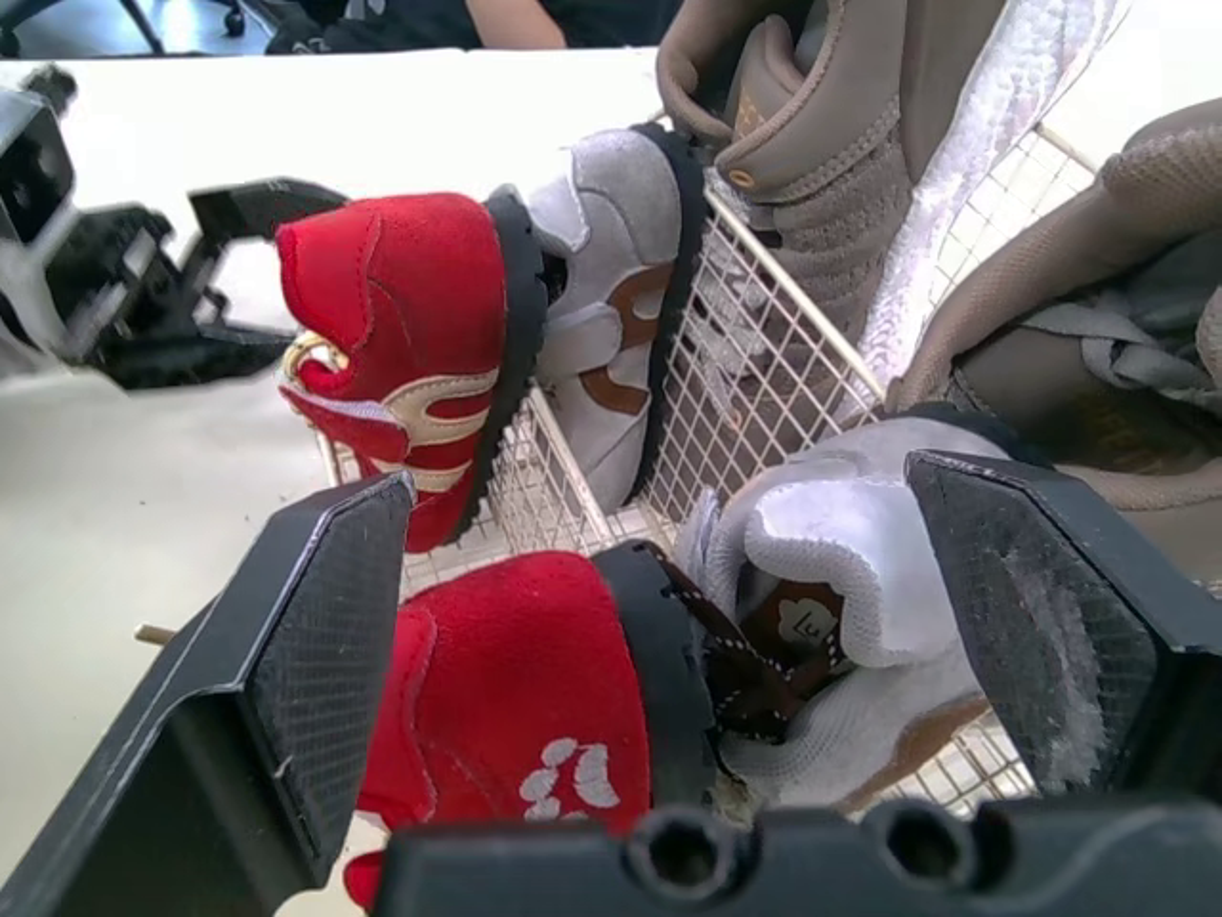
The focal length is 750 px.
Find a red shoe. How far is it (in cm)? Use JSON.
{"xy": [422, 291], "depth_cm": 19.6}
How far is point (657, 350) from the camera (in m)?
0.28
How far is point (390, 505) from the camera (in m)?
0.10
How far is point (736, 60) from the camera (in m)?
0.24
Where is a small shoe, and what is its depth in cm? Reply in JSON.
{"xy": [617, 214], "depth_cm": 23.2}
